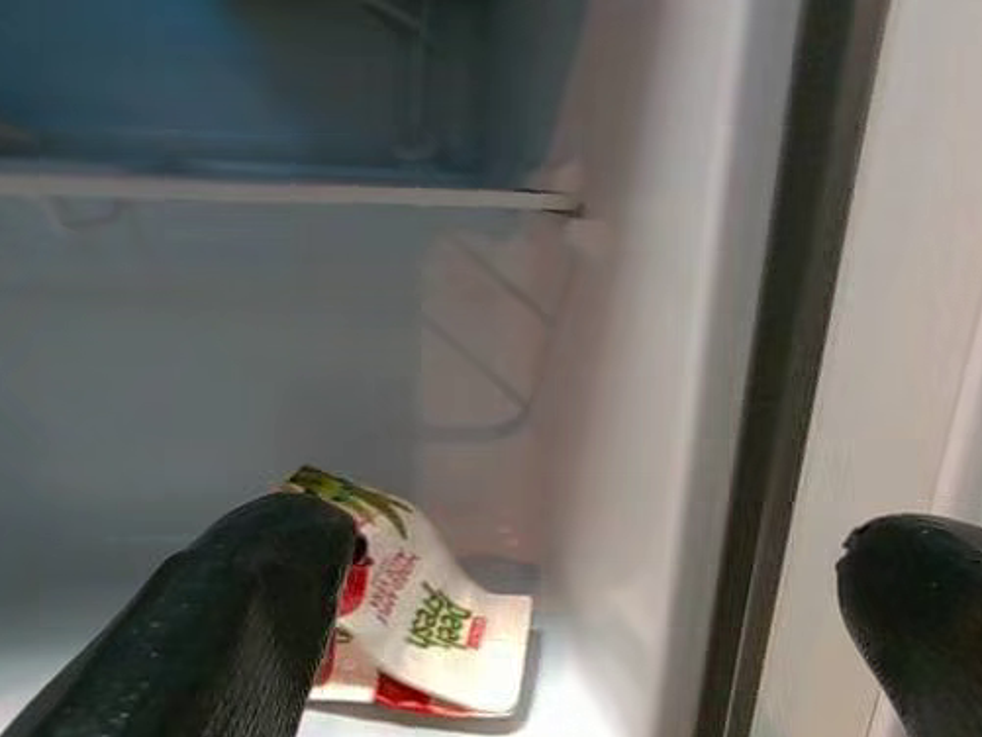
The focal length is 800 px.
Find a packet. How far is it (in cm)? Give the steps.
Location: (426, 641)
Opposite edges: (388, 707), (412, 506)
Span in the image = sqrt((412 - 388)^2 + (707 - 506)^2) = 202 px
Real span ≈ 7.9 cm
Depth = focal length * real span / span in the image = 800 * 7.9 / 202 = 31.3 cm
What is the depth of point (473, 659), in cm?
29.0
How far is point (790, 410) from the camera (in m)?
0.181
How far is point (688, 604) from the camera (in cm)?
21.5
